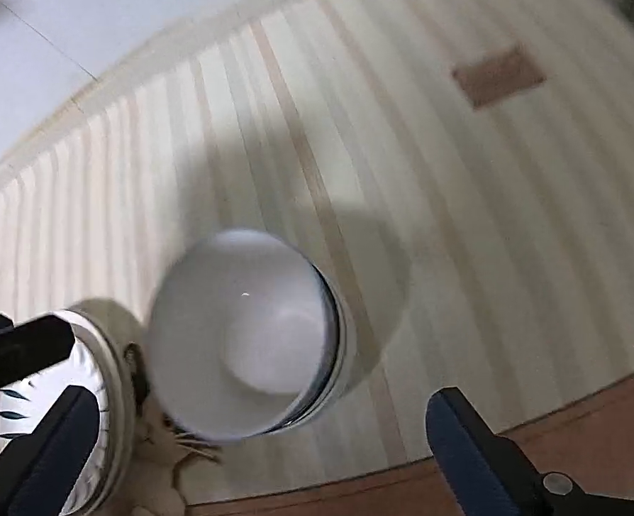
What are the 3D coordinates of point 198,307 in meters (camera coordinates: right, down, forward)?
(-0.076, 0.032, 0.276)

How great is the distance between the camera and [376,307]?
1.020ft

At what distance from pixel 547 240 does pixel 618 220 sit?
62mm

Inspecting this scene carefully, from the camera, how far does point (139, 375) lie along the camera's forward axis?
36.1cm

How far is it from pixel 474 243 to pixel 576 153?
4.50 inches

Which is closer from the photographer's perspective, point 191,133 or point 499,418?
point 499,418

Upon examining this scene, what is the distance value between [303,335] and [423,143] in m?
0.178

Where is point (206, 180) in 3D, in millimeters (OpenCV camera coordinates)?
(-105, -74, 406)

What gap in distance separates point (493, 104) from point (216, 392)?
307 mm

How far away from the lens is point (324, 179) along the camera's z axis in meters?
0.361

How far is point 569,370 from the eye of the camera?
25.0 cm

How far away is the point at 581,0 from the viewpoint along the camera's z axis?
329mm

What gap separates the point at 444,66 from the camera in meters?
0.358

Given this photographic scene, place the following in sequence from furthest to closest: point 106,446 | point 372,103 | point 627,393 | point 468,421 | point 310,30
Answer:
point 310,30 → point 372,103 → point 106,446 → point 627,393 → point 468,421

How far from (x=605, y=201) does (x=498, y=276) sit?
0.106m

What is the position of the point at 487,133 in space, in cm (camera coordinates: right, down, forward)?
(13.8, -9.9, 32.4)

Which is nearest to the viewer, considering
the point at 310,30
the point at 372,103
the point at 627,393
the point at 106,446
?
the point at 627,393

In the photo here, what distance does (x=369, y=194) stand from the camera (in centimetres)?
34.3

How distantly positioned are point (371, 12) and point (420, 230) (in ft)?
0.828

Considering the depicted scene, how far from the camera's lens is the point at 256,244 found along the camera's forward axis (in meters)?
0.254

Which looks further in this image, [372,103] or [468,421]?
[372,103]

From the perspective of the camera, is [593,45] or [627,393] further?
[593,45]

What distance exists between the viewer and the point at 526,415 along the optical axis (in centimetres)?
25.1
